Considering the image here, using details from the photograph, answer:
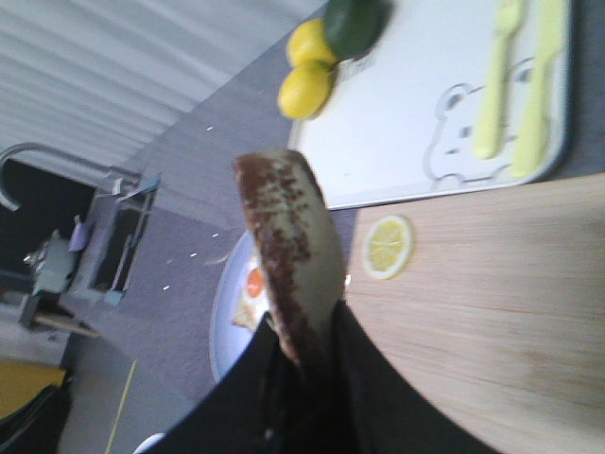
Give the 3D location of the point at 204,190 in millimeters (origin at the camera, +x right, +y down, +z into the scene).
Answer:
(-183, -49, 897)

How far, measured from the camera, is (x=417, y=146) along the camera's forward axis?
1.439ft

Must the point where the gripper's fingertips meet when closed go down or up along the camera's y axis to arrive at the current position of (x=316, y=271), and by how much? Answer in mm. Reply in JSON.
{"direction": "up", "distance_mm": 20}

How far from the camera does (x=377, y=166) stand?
0.477 m

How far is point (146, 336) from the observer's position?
2.860 feet

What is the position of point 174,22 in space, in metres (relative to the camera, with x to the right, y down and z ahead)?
(-0.228, -0.352, 0.853)

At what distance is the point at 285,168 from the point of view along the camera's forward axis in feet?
0.348

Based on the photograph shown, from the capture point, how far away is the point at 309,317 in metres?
0.098

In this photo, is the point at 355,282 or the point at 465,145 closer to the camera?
the point at 465,145

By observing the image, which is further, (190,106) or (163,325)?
(190,106)

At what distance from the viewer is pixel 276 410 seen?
77 millimetres

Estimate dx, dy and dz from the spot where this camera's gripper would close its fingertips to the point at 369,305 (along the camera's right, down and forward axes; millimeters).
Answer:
(57, 44, 282)

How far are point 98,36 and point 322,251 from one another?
40.82 inches

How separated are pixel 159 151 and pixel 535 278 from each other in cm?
122.6

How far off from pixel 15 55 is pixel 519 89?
3.926 feet

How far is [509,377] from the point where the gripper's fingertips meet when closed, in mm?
213

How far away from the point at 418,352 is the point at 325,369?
264 millimetres

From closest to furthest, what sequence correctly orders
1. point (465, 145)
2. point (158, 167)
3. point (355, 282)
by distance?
point (465, 145) → point (355, 282) → point (158, 167)

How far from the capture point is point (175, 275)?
0.859 m

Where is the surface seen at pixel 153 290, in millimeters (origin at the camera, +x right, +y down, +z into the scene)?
(-293, 150, 939)

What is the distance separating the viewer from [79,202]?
2.181m

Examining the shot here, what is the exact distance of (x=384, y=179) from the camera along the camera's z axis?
46.1 cm

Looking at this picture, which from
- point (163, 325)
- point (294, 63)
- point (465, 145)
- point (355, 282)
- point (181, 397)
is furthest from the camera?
point (163, 325)

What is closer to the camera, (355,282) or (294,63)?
(355,282)

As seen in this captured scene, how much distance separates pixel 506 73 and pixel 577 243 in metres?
0.165

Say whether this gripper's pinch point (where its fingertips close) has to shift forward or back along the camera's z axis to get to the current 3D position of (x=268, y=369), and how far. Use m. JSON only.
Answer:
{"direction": "back", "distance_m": 0.033}

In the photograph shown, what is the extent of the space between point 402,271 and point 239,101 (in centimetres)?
63.1
